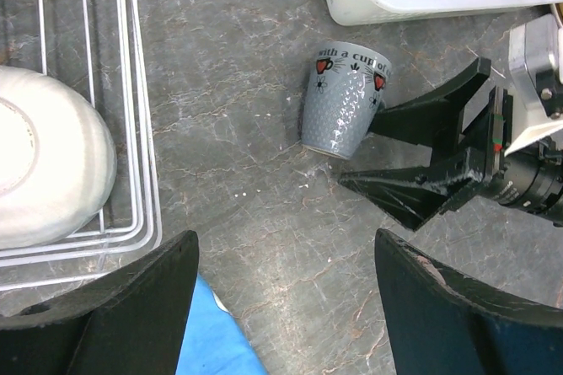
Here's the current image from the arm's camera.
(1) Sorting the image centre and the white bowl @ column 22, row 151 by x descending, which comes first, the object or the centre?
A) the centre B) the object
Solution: A
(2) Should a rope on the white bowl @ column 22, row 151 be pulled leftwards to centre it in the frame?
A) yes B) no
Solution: B
